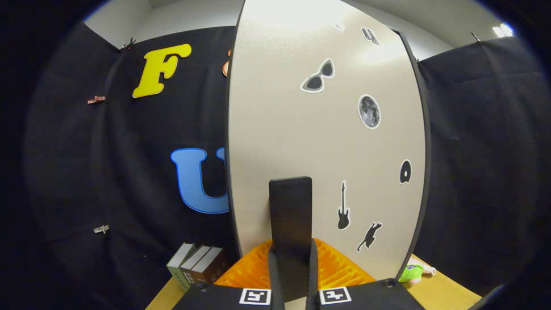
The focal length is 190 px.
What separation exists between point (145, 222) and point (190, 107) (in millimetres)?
593

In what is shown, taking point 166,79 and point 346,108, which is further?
point 166,79

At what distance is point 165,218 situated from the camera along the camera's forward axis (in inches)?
24.79

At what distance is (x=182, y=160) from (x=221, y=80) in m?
0.400

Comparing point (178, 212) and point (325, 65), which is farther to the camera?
point (178, 212)

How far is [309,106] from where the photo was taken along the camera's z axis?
15.0cm

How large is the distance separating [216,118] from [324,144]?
24.46 inches

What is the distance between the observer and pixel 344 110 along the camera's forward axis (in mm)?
160

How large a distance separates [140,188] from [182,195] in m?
0.215

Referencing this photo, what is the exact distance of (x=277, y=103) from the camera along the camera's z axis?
0.461ft

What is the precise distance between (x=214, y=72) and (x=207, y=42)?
0.738 ft

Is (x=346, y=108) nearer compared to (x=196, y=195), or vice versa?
(x=346, y=108)

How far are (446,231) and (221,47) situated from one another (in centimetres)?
152.6

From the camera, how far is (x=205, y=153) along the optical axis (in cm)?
67.5

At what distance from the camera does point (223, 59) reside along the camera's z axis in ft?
2.295

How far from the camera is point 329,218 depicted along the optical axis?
15.8cm

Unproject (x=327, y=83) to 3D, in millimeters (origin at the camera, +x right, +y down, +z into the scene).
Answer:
(46, -76, 155)

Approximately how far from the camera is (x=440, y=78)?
628 millimetres

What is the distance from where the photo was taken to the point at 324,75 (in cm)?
15.4

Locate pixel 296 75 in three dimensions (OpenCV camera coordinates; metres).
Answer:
(0.017, -0.078, 0.146)

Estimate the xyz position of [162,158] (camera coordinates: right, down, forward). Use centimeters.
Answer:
(-45.7, 1.0, 65.1)
